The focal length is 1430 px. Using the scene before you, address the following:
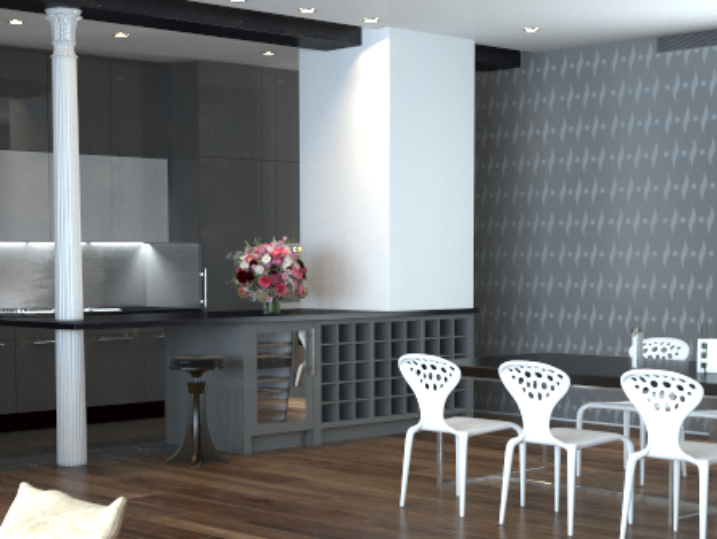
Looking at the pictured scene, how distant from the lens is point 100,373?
11.5 m

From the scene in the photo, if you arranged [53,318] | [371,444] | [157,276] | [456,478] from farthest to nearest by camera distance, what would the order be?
[157,276], [371,444], [53,318], [456,478]

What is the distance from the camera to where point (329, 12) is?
390 inches

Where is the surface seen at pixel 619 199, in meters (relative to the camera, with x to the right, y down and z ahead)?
(2.04, -0.54, 11.27)

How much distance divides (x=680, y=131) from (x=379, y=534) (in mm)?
5216

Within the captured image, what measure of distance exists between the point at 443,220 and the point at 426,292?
1.91 feet

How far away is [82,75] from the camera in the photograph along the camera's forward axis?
11863 millimetres

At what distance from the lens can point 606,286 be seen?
11.4 meters

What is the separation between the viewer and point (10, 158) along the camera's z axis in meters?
11.4

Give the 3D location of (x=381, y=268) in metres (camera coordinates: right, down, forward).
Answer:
(0.17, 0.00, 10.60)

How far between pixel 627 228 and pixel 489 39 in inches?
71.3

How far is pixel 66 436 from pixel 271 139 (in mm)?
4349

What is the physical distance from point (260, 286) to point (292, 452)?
1.21 metres

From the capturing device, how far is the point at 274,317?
32.1 feet

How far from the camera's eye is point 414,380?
752cm

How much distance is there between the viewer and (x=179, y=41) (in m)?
11.2

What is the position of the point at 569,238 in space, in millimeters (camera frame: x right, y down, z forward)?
(1707, -249, 11623)

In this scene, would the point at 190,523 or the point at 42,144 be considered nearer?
the point at 190,523

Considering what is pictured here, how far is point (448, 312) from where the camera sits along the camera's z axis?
36.1 feet

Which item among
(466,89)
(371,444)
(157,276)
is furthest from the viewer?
(157,276)

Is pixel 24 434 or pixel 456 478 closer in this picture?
pixel 456 478

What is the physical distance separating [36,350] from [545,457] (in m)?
4.31

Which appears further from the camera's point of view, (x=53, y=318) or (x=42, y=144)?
(x=42, y=144)
